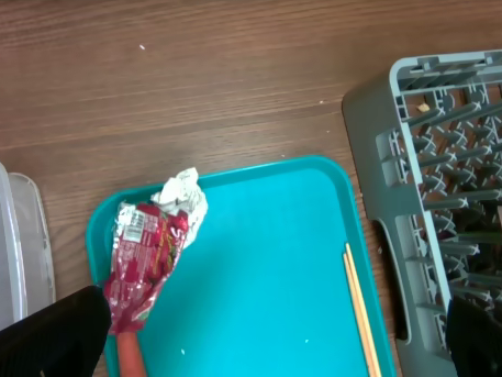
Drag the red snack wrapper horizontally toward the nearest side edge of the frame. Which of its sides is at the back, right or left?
right
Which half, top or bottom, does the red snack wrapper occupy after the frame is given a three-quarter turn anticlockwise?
top
